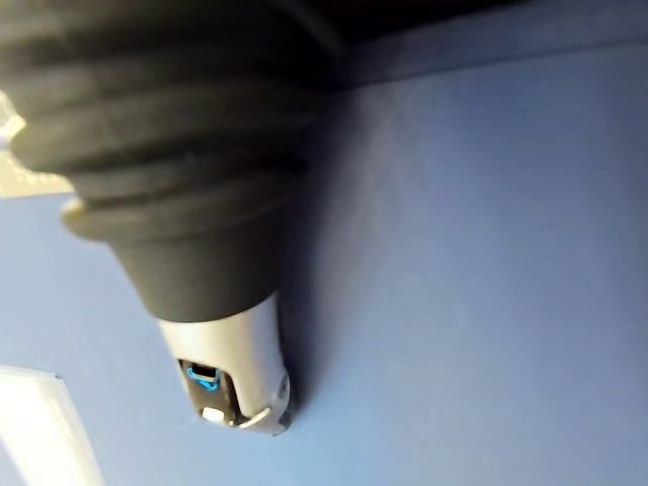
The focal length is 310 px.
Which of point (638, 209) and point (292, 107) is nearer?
point (292, 107)

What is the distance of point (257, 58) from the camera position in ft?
0.220

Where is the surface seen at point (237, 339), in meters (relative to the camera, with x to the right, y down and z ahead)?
(-0.025, 0.027, 0.097)

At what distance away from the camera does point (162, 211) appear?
0.243 ft

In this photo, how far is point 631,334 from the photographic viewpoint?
0.135 m

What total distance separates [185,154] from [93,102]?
2.0 centimetres

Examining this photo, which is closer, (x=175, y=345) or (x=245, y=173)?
(x=245, y=173)

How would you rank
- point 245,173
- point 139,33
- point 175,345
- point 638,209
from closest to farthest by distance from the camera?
point 139,33, point 245,173, point 175,345, point 638,209

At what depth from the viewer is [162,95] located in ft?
0.202

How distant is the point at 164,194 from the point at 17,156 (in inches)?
1.49

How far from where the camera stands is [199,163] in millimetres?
70

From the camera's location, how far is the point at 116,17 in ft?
0.171

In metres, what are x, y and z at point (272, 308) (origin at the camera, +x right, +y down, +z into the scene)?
(-0.014, 0.018, 0.102)

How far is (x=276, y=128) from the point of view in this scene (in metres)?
0.075

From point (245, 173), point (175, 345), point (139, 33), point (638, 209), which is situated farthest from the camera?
point (638, 209)

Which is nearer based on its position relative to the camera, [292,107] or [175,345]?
[292,107]

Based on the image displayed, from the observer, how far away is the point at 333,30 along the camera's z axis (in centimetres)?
8.0

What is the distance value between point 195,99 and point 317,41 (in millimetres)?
35

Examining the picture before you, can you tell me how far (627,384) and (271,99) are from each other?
198 mm

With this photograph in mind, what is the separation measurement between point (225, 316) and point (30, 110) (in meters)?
0.067

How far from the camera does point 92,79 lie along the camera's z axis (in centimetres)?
6.1

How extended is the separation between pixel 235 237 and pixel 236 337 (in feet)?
0.113

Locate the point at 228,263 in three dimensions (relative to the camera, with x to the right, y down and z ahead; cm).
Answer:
(-2.4, 0.2, 8.5)
